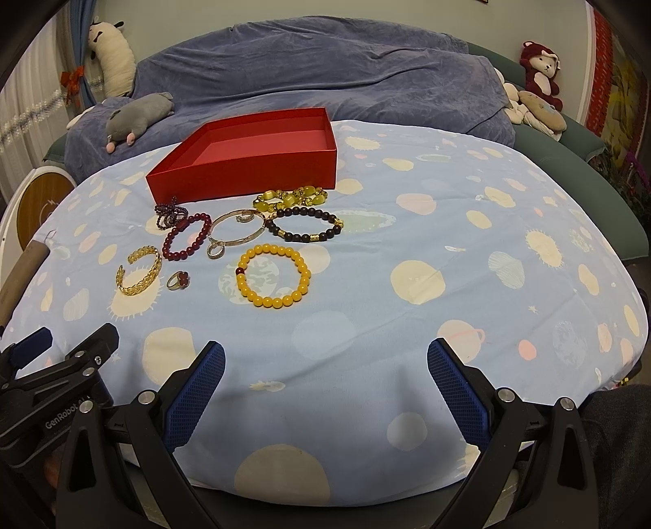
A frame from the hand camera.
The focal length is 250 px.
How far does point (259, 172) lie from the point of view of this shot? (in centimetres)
Approximately 26 centimetres.
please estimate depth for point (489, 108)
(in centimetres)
84 centimetres or so.
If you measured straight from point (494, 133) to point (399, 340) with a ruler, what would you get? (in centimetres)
Just about 120 centimetres.
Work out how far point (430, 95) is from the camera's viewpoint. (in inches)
I'd estimate 35 inches.
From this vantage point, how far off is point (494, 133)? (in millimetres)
Close to 832 millimetres.
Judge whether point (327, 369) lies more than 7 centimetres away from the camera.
Yes.
